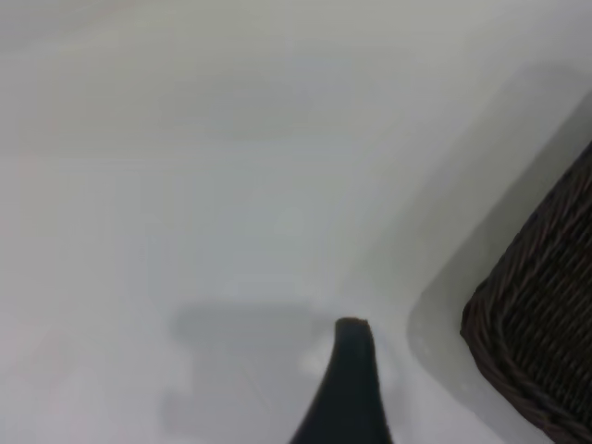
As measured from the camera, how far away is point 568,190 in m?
0.32

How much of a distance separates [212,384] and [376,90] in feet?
0.82

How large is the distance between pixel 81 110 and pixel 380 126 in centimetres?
22.5

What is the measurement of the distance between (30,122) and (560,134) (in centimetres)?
39.9

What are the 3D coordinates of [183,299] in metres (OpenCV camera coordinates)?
(-0.082, 0.049, 0.393)

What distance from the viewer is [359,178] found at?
0.42 m

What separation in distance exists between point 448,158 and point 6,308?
33.0cm

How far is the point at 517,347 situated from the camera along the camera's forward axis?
388 millimetres

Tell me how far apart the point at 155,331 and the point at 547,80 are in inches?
13.95

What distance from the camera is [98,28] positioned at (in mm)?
445

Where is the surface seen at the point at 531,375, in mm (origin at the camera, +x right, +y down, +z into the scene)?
(153, 98, 383)

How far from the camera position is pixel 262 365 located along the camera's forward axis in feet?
1.26

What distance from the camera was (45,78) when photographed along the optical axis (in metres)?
0.43

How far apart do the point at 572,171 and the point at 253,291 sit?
0.710ft

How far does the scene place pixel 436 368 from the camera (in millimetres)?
390

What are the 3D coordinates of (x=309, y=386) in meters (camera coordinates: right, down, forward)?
(0.005, 0.106, 0.382)

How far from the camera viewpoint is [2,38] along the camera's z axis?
0.44 meters

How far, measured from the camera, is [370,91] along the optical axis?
444 millimetres
